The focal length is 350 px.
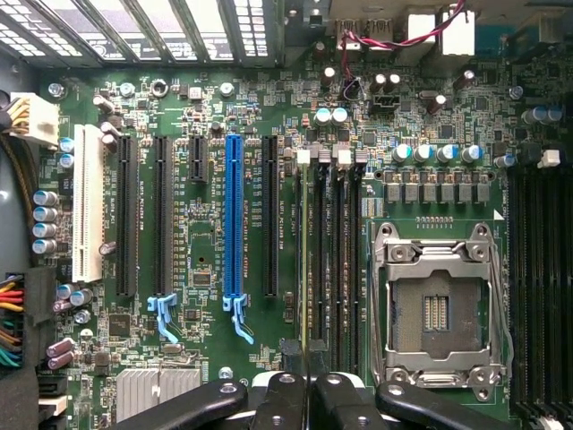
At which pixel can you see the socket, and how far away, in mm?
(435, 310), 202 mm

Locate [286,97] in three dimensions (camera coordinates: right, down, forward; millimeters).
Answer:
(1, -72, 207)

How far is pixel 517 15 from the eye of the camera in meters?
0.19

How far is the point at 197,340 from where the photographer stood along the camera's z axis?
0.20 meters

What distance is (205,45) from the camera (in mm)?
187

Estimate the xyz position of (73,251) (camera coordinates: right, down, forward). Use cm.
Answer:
(-11.5, 1.7, 18.9)

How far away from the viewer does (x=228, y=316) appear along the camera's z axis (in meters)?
0.20

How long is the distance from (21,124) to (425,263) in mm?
229

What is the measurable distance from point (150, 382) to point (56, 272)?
0.08 metres

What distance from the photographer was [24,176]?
0.20 meters

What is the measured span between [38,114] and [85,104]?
0.086 feet

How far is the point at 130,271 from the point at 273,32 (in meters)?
0.15

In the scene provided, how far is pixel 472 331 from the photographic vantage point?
0.664 feet

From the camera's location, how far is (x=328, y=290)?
0.20 metres

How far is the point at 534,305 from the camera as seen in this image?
0.663ft

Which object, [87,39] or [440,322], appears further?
[440,322]

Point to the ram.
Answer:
[304,260]
